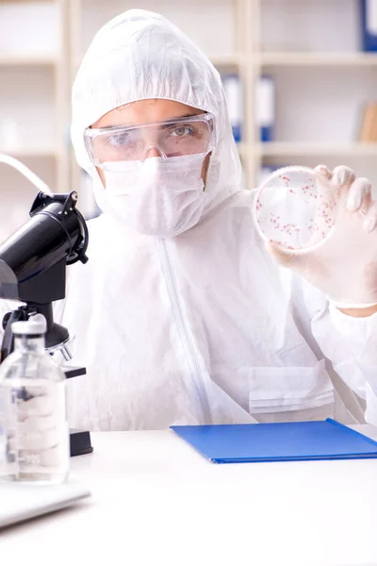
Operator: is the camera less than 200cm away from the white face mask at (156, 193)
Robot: Yes
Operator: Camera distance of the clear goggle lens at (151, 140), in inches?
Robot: 53.3in
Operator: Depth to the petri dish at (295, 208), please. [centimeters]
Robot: 133.8cm
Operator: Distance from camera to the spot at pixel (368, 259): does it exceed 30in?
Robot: Yes
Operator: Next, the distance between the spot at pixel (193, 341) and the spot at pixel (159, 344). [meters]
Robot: 0.043m
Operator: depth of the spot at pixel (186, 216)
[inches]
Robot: 56.4in
